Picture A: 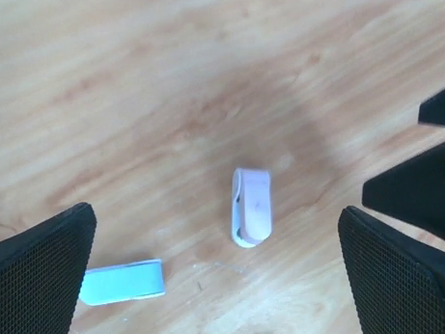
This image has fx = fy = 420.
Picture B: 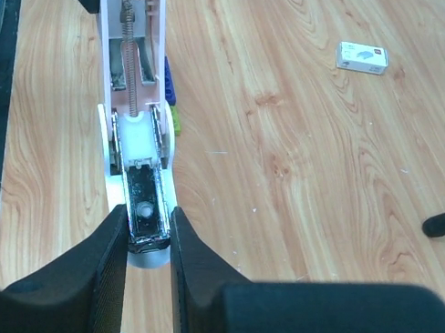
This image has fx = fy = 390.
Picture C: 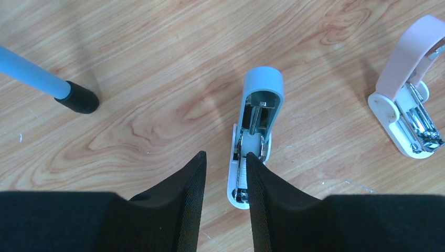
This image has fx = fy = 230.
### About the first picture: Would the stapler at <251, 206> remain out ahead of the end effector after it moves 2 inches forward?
yes

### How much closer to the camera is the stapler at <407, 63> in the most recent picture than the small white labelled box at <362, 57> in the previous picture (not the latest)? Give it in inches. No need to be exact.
14 inches

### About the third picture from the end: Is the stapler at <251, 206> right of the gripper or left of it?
right

